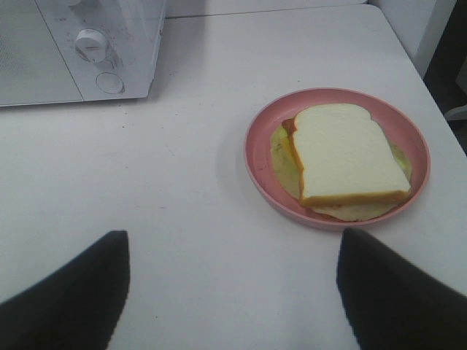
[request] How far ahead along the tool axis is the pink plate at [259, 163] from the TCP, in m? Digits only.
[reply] 0.306
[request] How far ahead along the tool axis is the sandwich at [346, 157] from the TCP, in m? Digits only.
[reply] 0.261
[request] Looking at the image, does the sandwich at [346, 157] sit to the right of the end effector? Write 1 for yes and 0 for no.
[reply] 1
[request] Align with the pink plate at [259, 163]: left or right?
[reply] right
